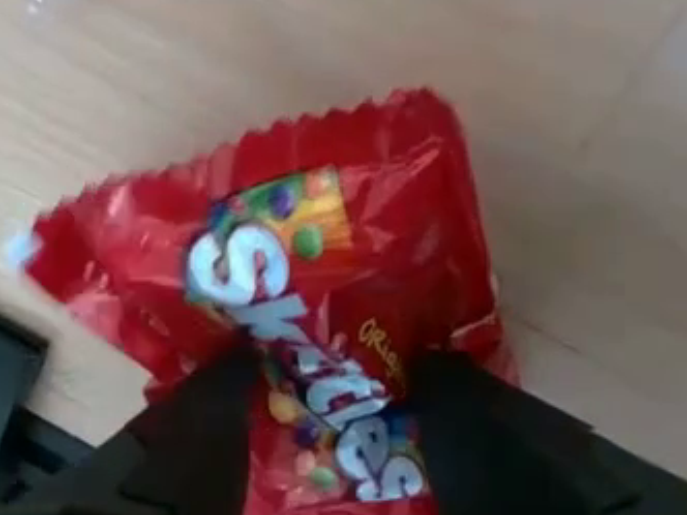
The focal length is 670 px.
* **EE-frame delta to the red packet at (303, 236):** left 0 in / up 1 in / back 0 in
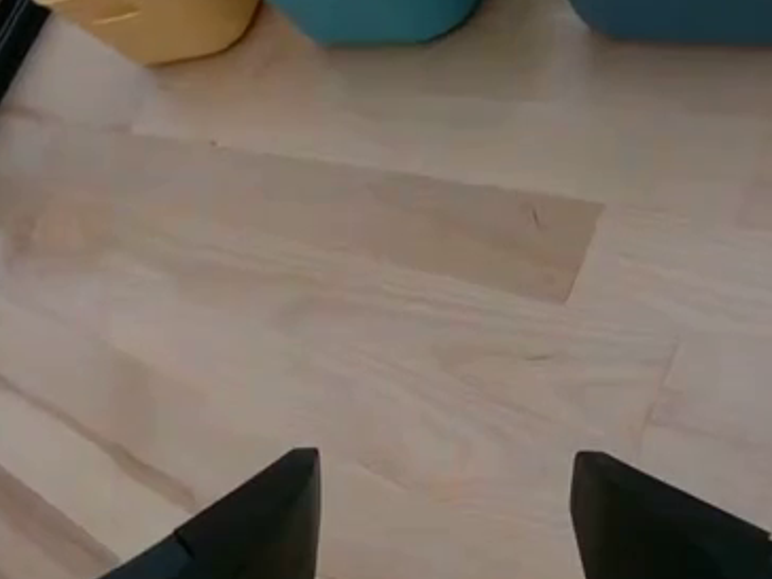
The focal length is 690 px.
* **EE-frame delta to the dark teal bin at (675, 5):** right 4 in / up 4 in / forward 8 in
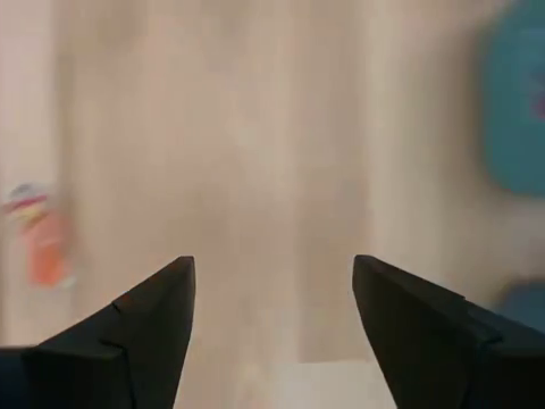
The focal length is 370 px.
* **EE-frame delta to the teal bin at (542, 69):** right 5 in / up 2 in / forward 4 in
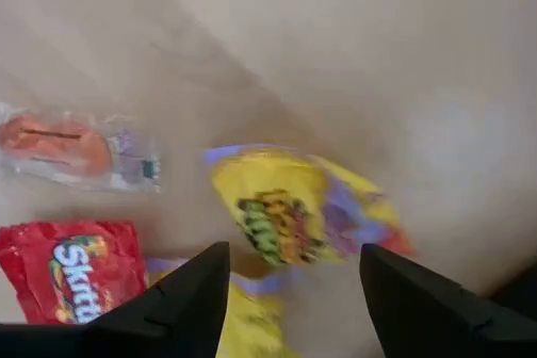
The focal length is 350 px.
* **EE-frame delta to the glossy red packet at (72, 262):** left 4 in / down 1 in / forward 2 in
